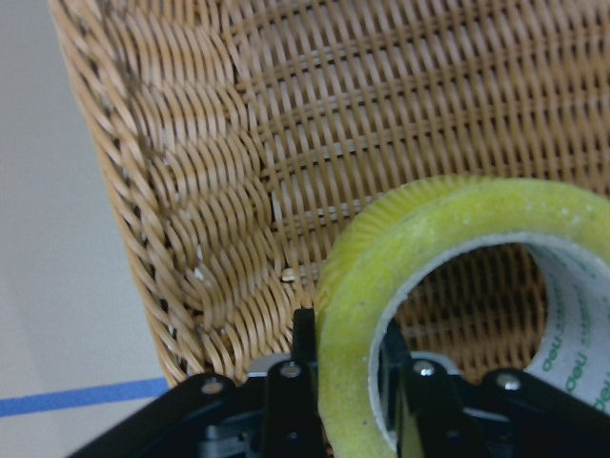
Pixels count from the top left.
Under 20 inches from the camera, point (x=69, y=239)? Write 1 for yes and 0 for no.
1
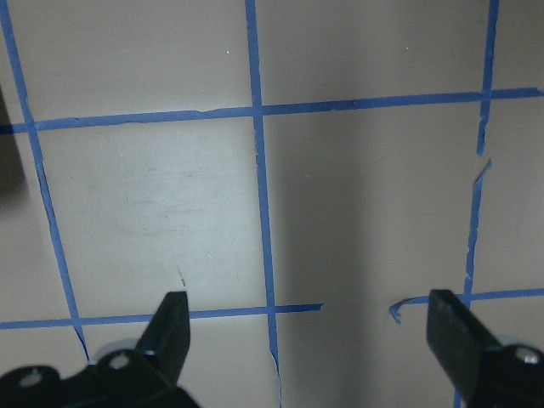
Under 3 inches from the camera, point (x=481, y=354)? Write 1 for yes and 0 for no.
0
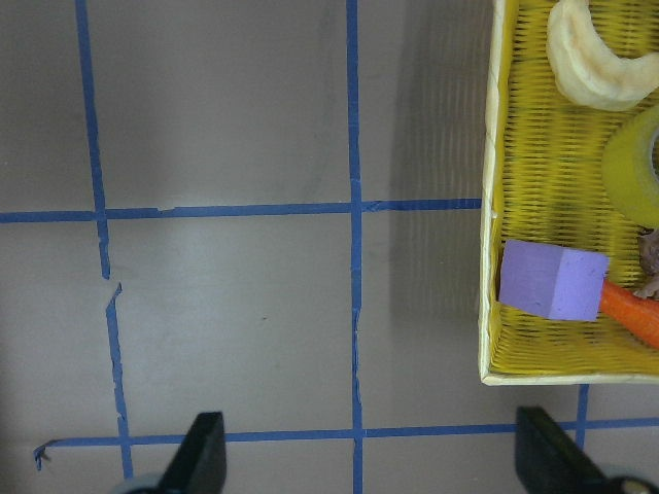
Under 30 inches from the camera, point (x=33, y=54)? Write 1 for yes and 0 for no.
1
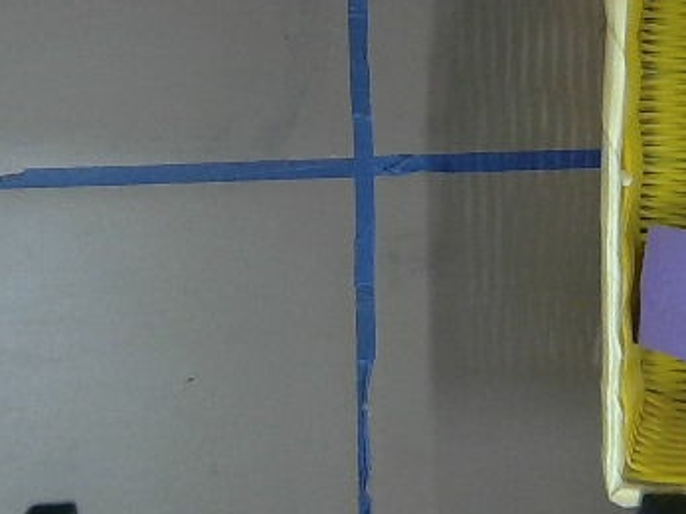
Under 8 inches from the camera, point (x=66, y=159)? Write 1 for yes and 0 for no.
0
